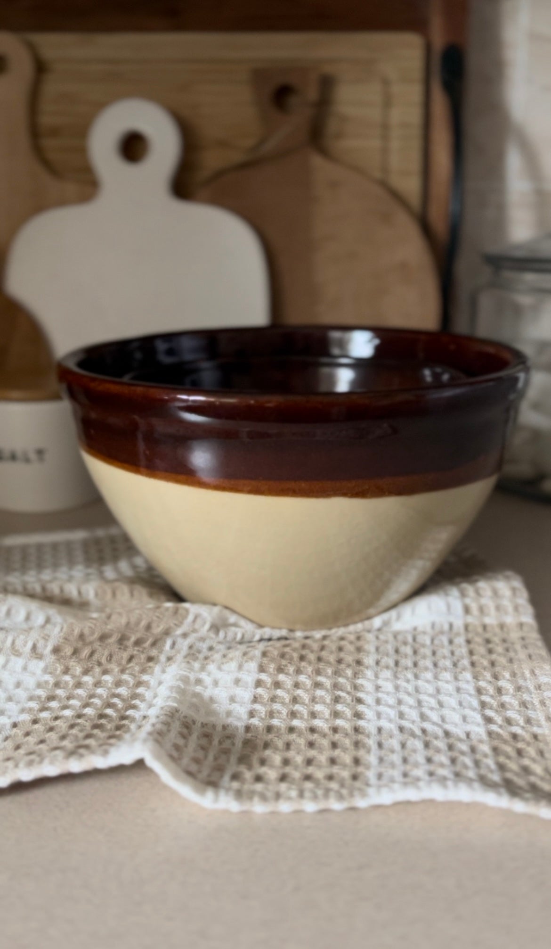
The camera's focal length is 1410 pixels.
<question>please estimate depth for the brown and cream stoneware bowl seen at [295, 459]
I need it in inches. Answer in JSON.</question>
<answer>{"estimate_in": 28.6}</answer>
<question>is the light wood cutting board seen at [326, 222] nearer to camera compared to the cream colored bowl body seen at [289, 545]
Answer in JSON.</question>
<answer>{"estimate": false}</answer>
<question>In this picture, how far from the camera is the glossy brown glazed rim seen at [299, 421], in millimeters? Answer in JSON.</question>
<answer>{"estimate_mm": 711}</answer>
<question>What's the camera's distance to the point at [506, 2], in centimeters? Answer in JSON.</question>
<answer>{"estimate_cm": 116.2}</answer>
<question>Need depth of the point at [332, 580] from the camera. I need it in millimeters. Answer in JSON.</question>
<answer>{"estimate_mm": 770}</answer>
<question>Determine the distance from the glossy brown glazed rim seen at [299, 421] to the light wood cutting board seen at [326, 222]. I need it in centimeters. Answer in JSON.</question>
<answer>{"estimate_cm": 49.3}</answer>
